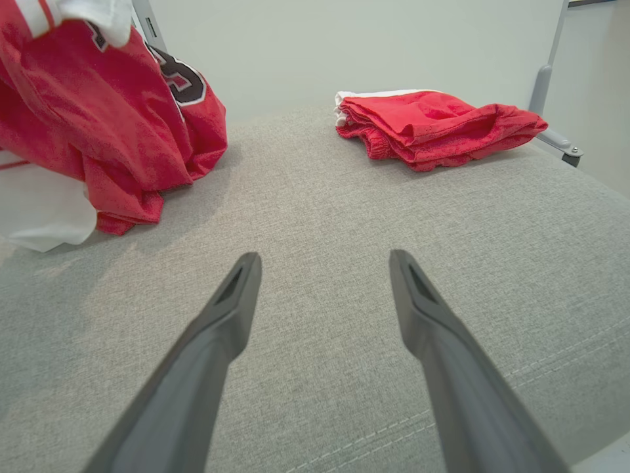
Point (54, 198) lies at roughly 245 mm from the camera.
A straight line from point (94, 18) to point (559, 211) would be 365 mm long.
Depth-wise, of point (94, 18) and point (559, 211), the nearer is point (94, 18).
